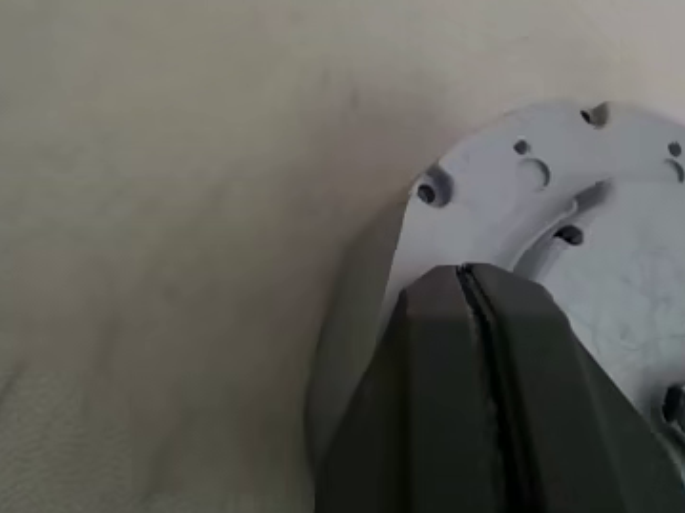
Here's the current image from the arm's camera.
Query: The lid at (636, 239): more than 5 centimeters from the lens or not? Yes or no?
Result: yes
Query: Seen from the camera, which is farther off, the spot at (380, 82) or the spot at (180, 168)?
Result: the spot at (380, 82)
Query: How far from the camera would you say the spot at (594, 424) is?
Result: 6.3 centimeters
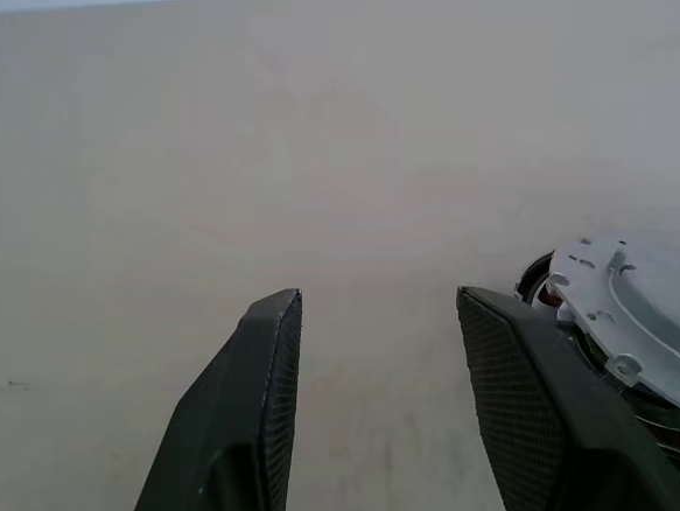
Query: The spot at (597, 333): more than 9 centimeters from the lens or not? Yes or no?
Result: yes
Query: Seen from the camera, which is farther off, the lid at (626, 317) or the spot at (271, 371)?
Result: the lid at (626, 317)
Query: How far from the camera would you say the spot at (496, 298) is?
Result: 9.1 centimeters
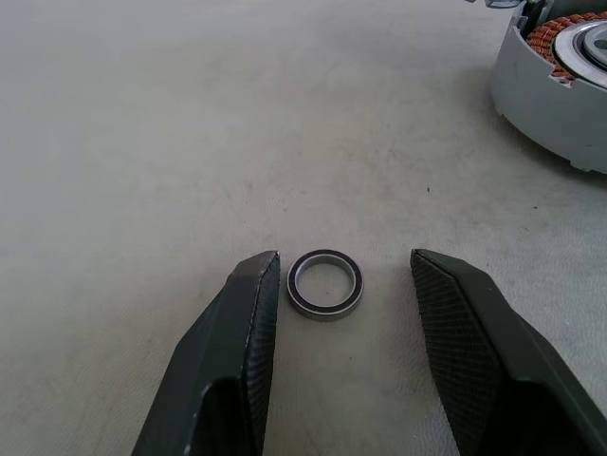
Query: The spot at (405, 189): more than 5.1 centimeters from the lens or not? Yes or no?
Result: yes
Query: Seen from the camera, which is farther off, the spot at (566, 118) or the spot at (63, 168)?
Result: the spot at (63, 168)
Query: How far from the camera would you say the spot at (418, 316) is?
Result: 9.5 centimeters
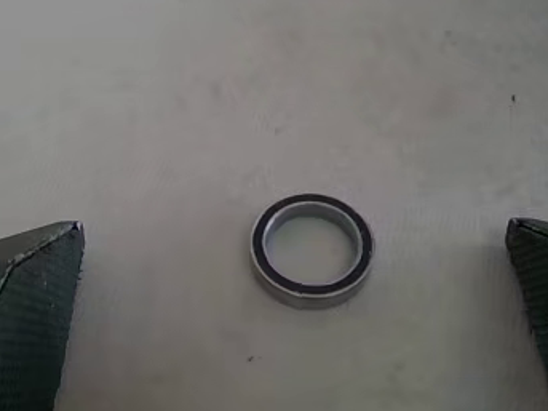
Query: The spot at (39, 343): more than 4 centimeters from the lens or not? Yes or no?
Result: yes
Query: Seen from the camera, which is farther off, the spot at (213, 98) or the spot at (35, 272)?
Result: the spot at (213, 98)
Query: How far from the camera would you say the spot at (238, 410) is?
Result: 9.2 centimeters
